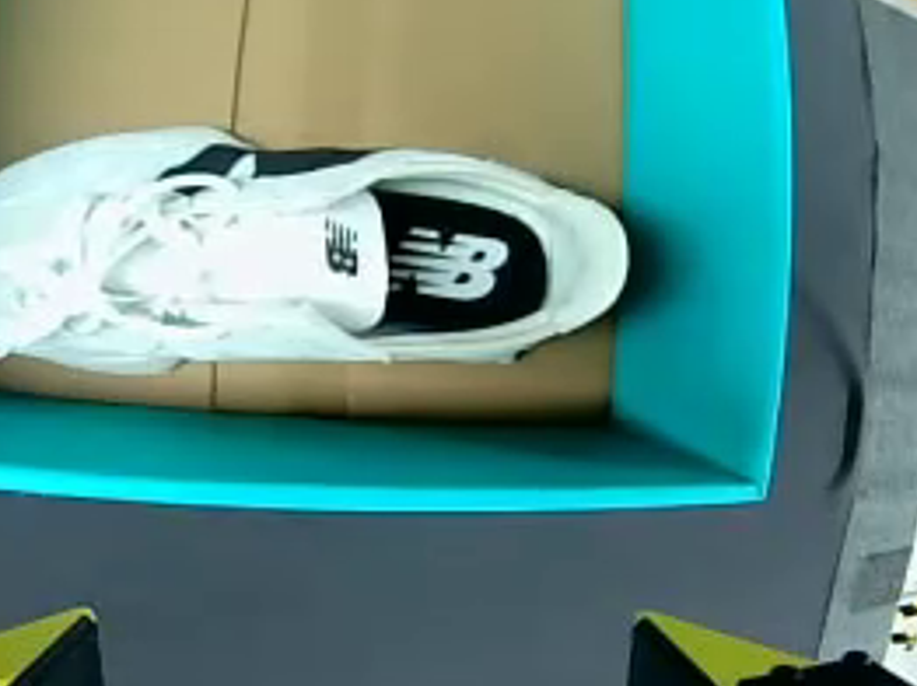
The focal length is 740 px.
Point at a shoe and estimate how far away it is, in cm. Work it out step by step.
Location: (141, 250)
Edge pixels: (280, 152), (280, 358)
Apparent size = 358 - 152 = 206 px
Real size ~ 7.9 cm
Depth = focal length * real size / apparent size = 740 * 7.9 / 206 = 28.4 cm
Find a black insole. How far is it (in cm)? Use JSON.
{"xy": [467, 267], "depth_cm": 31.8}
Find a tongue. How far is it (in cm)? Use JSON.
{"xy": [271, 257], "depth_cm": 26.5}
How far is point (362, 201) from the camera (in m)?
0.27
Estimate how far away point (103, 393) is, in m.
0.35
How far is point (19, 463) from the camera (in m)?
0.22
